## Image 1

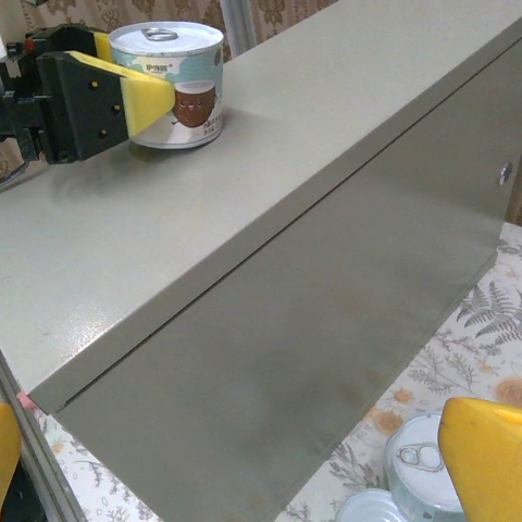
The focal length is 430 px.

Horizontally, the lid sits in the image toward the left.
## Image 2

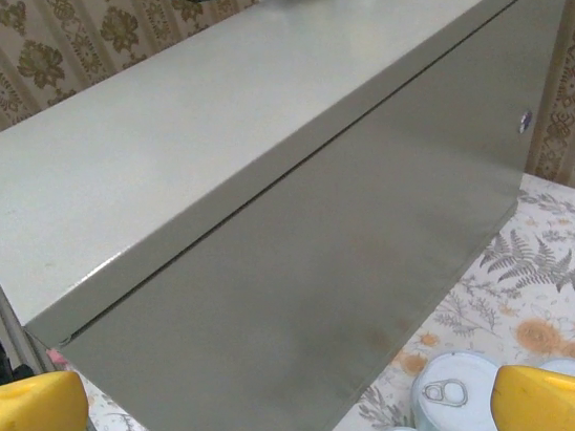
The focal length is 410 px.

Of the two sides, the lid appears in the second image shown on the right.
